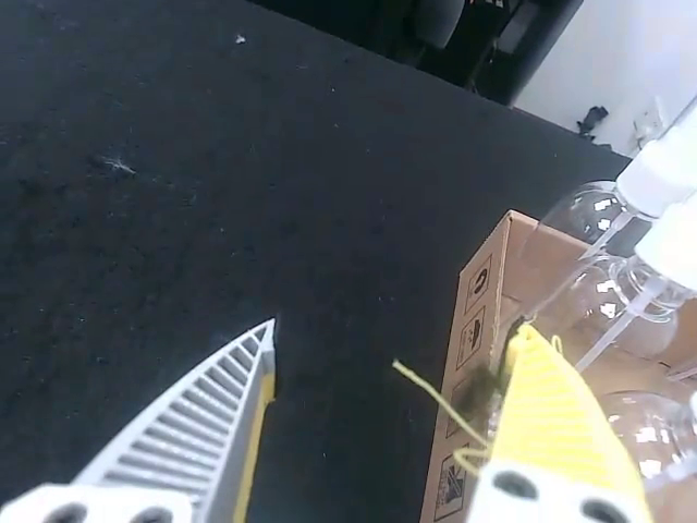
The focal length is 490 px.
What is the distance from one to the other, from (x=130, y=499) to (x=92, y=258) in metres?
0.17

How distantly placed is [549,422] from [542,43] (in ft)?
4.92

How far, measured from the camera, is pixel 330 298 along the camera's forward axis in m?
0.24

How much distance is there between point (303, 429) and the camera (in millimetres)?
197

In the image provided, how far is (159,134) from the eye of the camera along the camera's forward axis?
0.878 ft

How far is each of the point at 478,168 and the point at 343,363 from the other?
18.1 centimetres

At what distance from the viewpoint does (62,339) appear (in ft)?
0.62

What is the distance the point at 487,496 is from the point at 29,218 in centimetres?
21.6

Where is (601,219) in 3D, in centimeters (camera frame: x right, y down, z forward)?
(10.0, -1.3, 18.8)

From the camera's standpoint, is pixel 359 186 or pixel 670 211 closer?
pixel 670 211

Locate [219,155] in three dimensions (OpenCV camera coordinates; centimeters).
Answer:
(-6.3, -5.4, 27.2)

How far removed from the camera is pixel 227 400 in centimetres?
9.9

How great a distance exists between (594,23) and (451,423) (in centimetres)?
148.9

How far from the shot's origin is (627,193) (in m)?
0.18

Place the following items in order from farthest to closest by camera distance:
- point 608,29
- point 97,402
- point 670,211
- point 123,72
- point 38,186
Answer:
1. point 608,29
2. point 123,72
3. point 38,186
4. point 97,402
5. point 670,211

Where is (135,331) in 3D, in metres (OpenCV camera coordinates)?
(-0.080, 0.031, 0.200)

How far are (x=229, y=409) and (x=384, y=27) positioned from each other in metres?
0.58

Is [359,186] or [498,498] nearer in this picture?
[498,498]

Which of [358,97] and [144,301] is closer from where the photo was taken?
[144,301]

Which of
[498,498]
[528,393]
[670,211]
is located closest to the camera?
[498,498]

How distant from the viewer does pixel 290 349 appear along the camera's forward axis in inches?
8.49

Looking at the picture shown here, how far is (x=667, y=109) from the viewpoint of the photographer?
51.66 inches

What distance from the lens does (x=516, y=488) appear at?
0.08 meters
